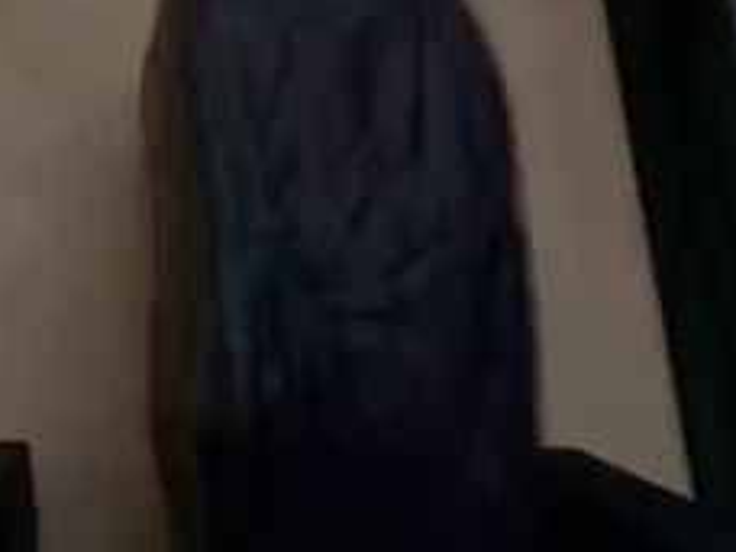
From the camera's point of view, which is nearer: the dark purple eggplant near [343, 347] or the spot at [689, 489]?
The dark purple eggplant near [343, 347] is nearer.

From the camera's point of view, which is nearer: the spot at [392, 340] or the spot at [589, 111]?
The spot at [392, 340] is nearer.

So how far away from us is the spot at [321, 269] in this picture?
It's roughly 9.3 centimeters from the lens.

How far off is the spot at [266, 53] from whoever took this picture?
The camera is 9.4 centimeters from the spot at [266, 53].

